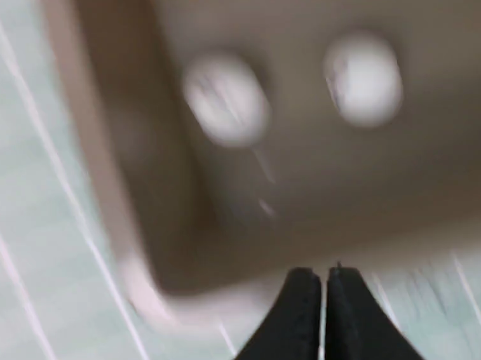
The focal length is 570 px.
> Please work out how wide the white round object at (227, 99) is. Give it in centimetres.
About 4 cm.
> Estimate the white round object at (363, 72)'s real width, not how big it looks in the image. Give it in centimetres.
About 4 cm.
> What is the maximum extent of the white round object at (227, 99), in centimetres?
It comes to about 6 cm.
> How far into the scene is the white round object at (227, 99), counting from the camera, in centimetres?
About 29 cm.
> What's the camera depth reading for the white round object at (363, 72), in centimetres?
It's about 32 cm away.
